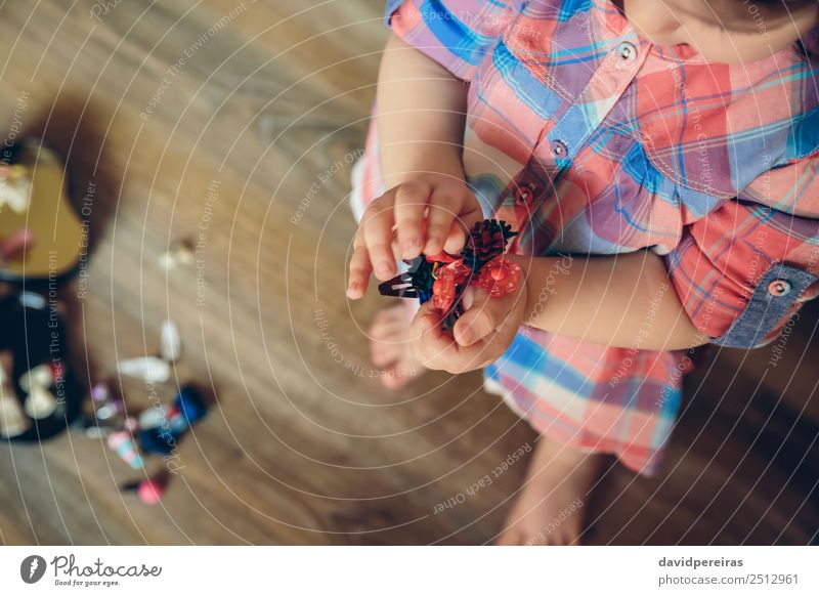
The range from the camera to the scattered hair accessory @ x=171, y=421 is 53.7 centimetres.
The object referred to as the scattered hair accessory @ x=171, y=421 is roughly 5.5 centimetres long.
